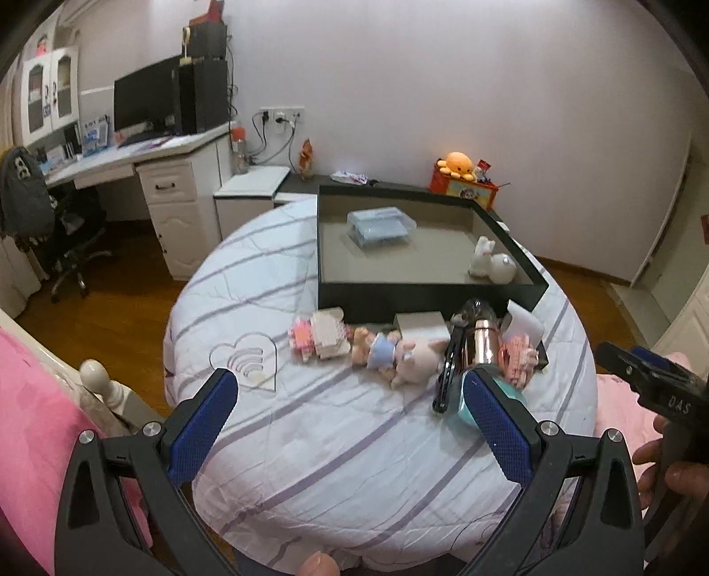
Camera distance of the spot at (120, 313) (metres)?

1.052

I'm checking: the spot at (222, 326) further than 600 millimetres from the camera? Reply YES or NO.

NO

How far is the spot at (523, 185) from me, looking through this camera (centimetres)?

137.8

